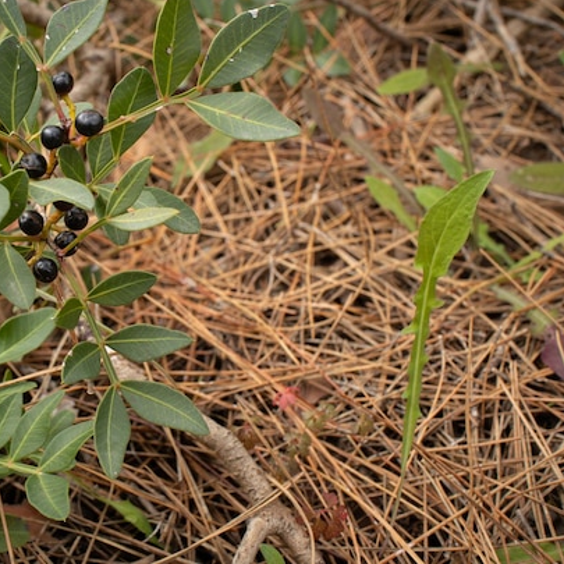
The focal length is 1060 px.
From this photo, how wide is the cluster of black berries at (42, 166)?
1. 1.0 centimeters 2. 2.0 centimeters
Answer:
2. 2.0 centimeters
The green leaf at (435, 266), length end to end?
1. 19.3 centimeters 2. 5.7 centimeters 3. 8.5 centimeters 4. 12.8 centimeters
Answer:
3. 8.5 centimeters
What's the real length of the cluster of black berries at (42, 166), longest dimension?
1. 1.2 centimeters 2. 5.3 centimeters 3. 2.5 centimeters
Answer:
2. 5.3 centimeters
